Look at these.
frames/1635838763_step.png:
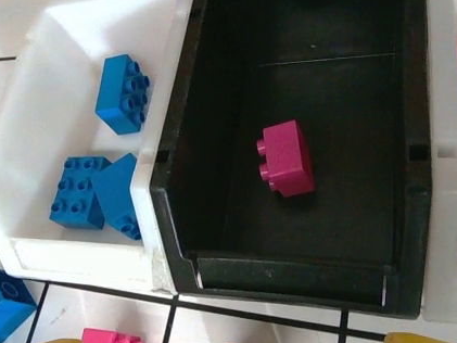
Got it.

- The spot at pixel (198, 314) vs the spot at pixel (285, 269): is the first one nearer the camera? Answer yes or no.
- No.
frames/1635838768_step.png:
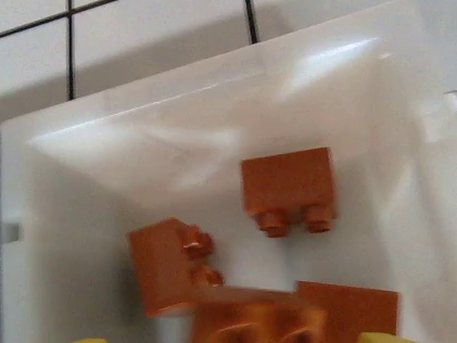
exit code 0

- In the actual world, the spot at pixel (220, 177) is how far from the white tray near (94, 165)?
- 4.9 cm.
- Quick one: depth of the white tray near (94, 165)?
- 14.1 cm.
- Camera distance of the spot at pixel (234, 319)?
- 12.0 cm.
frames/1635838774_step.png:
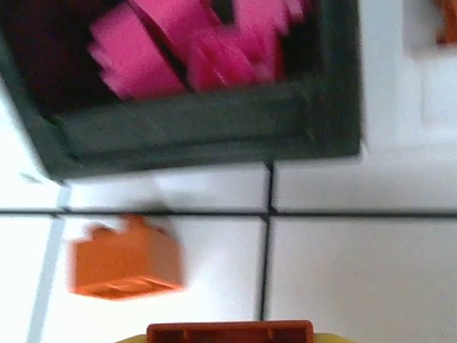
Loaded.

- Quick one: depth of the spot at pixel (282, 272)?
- 15.7 cm.
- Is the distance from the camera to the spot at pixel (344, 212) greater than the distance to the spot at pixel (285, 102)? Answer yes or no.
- Yes.
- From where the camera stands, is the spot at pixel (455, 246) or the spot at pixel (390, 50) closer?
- The spot at pixel (390, 50).
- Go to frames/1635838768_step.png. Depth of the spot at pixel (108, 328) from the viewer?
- 14.1 cm.
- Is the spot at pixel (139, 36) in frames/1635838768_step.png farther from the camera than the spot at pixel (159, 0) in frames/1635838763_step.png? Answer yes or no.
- No.
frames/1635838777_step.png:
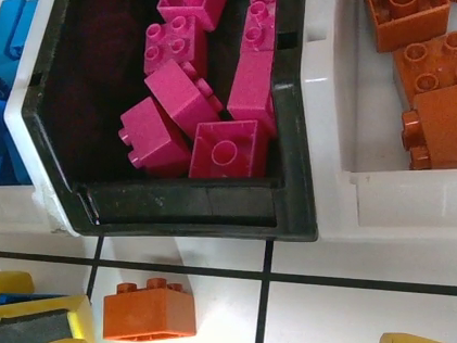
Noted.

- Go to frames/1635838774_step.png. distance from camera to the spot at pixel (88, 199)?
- 19.7 cm.
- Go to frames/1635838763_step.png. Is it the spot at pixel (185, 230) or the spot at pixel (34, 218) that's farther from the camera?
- The spot at pixel (34, 218).
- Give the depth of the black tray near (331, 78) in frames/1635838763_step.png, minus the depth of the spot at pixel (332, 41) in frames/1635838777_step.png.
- 14.4 cm.
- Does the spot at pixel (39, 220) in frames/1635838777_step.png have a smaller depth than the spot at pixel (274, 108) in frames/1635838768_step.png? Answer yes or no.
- No.
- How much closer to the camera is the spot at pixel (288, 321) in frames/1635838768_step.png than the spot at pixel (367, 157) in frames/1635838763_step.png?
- 13.2 cm.
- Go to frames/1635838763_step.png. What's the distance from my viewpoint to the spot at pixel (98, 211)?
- 28.8 cm.
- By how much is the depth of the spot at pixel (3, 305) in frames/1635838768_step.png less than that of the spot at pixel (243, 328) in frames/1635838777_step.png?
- 8.2 cm.
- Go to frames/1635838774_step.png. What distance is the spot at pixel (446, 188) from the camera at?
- 15.1 cm.
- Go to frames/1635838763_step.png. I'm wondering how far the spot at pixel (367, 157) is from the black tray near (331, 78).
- 6.2 cm.
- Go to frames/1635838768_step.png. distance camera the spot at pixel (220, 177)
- 16.7 cm.
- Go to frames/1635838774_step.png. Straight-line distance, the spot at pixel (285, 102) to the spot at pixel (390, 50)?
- 3.3 cm.
